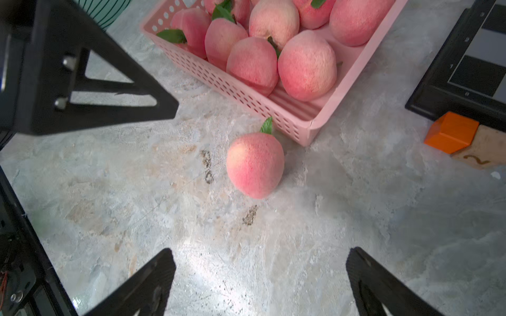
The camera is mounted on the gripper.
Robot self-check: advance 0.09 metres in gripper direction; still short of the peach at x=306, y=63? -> Yes
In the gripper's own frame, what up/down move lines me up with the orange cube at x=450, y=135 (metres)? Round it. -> Move 0.02 metres up.
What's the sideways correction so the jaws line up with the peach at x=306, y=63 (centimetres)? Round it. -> 6 centimetres right or so.
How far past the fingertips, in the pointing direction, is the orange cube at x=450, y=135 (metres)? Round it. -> 0.12 metres along the approach axis.
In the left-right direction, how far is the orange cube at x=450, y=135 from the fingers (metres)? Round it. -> Estimate: 0.21 metres right.
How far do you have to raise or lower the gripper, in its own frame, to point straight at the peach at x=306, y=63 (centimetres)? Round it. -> You'd move 9 centimetres up.
